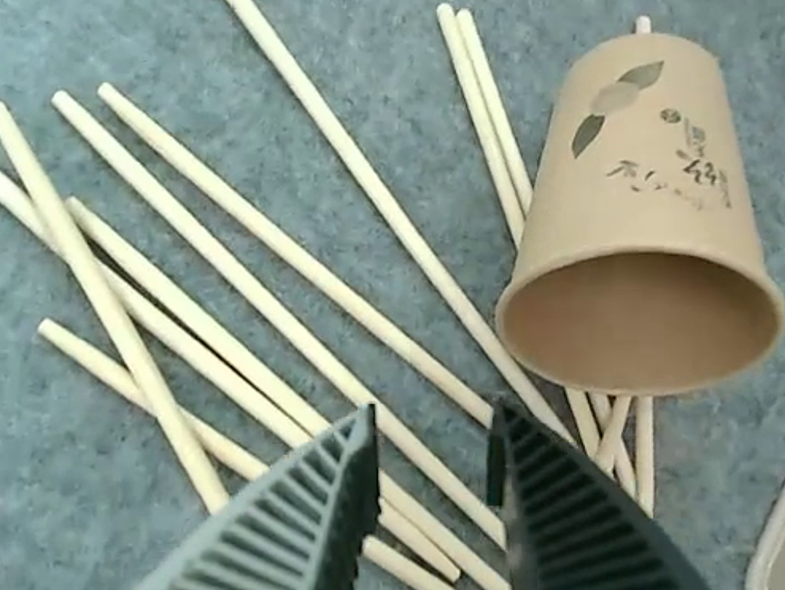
The width across the paper cup at <636, 223> works out to 61 mm.
The estimated length of the paper cup at <636, 223> is 102 mm.
